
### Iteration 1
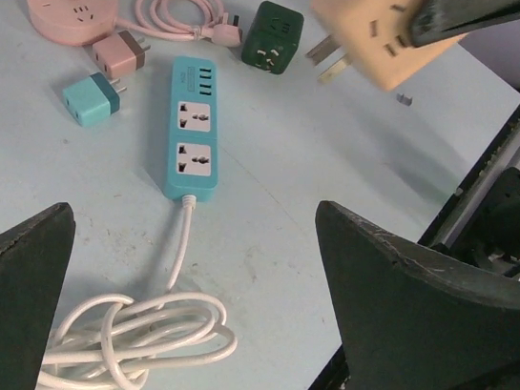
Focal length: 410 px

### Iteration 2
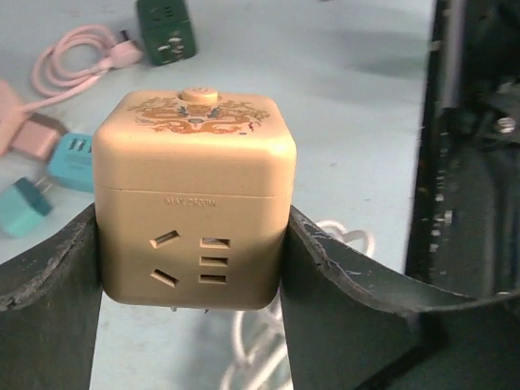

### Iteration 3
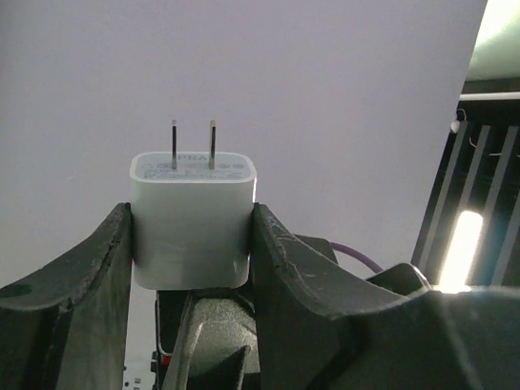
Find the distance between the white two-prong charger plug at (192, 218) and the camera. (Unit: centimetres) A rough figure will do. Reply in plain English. About 13 centimeters.
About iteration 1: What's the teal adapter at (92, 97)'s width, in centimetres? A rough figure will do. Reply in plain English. It's about 5 centimeters across.
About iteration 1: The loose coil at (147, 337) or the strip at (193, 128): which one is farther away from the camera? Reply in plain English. I'd go with the strip.
